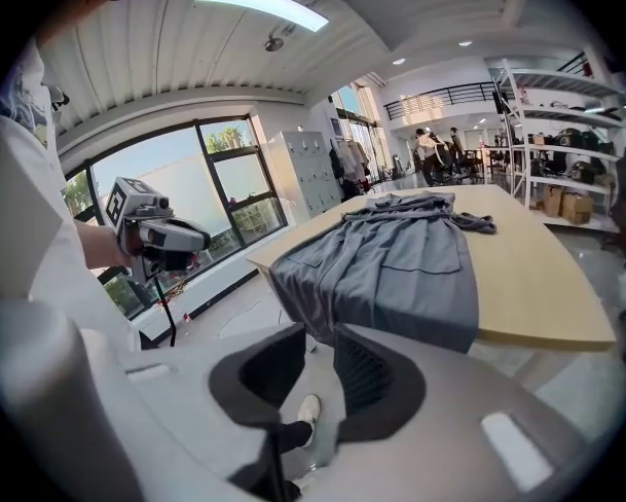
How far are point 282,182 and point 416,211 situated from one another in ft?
7.827

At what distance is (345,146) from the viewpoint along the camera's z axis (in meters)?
2.986

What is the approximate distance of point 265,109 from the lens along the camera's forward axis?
2.057 meters

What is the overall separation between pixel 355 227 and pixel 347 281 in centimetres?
24.5

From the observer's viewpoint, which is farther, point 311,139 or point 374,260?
point 311,139

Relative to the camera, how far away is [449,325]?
0.475 feet

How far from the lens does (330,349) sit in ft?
3.013

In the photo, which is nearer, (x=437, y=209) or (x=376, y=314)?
(x=376, y=314)

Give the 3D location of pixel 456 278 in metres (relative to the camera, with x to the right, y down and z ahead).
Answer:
(0.225, 0.044, 0.187)

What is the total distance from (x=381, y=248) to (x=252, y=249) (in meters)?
2.239

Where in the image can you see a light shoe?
(307, 409)

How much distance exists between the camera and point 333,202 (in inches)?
108.13

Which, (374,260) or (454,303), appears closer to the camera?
(454,303)

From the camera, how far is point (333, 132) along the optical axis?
3189mm

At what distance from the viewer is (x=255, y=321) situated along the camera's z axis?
1398 mm

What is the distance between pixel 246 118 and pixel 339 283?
3275 mm

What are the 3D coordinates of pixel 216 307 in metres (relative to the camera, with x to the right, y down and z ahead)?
(-1.272, 0.738, 1.800)

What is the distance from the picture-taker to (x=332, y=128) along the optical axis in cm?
316.6
